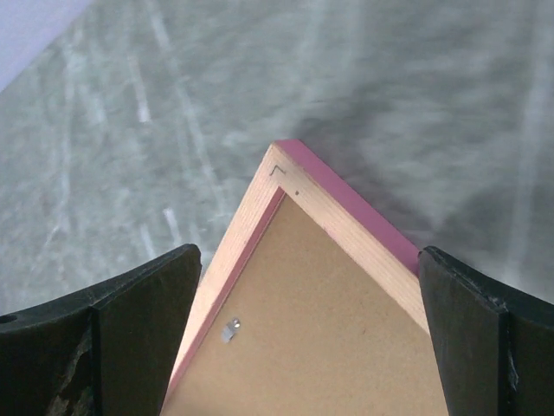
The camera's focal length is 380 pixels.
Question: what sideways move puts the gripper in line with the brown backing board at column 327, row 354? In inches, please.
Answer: right by 0.3 inches

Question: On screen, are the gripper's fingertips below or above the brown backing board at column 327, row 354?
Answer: above

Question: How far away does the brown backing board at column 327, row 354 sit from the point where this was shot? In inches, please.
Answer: 8.0 inches

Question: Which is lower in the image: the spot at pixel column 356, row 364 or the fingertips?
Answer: the spot at pixel column 356, row 364

